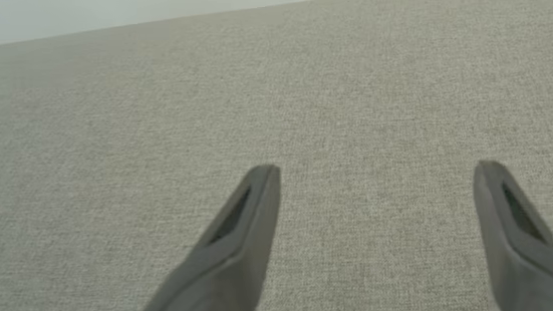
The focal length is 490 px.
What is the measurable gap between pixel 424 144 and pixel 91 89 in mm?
257

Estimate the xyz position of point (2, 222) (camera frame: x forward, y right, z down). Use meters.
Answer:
(0.289, -0.140, 0.035)

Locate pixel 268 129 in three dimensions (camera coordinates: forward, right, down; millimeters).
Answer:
(286, -4, -16)

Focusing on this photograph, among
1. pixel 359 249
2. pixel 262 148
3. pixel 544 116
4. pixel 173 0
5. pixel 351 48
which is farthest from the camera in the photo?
pixel 173 0

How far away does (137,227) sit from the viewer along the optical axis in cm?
25.5

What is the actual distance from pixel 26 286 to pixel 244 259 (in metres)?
0.201

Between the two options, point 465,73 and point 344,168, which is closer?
point 344,168

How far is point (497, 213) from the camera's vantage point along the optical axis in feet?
0.287

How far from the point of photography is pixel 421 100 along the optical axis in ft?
0.883

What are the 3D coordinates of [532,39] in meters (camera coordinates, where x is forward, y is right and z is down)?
(0.293, 0.167, -0.078)

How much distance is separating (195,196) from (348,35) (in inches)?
7.03

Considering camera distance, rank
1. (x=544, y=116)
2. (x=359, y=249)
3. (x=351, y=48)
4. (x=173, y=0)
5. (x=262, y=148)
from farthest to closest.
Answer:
1. (x=173, y=0)
2. (x=351, y=48)
3. (x=262, y=148)
4. (x=544, y=116)
5. (x=359, y=249)

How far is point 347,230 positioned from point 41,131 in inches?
9.14

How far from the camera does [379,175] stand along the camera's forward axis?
0.764ft

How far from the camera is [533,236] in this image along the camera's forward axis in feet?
0.267

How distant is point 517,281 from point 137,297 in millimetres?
184

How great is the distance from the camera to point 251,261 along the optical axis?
0.296ft

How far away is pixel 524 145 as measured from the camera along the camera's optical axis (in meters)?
0.220

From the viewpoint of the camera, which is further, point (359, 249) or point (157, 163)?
point (157, 163)

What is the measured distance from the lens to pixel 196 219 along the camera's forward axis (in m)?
0.247

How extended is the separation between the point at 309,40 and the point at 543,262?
12.57 inches

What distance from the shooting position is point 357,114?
0.900 feet
